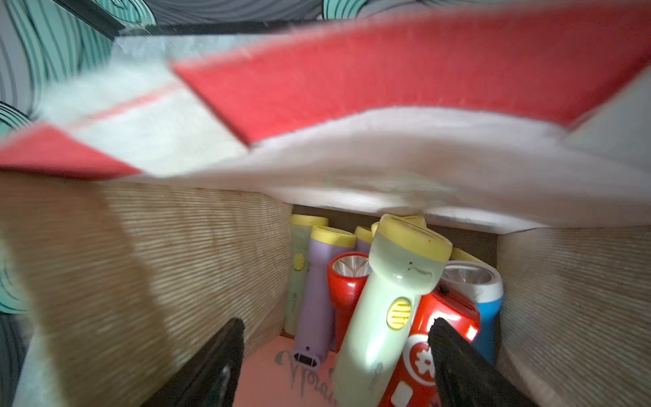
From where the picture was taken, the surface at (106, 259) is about 8.0 cm away.
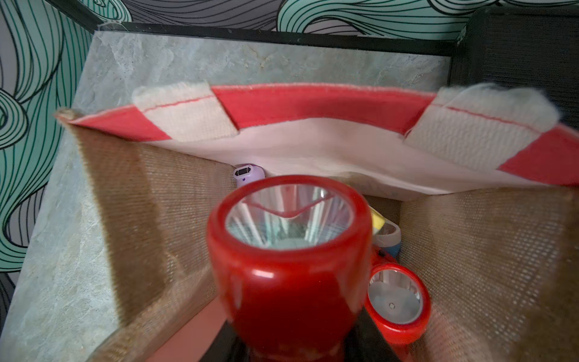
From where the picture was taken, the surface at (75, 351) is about 34.4 cm away.
